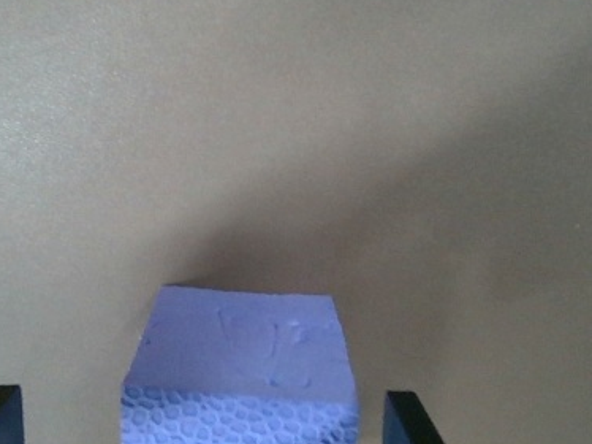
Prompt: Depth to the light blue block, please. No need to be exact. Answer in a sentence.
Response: The depth is 15 cm.

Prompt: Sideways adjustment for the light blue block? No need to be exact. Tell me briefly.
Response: Maybe 1 cm to the right.

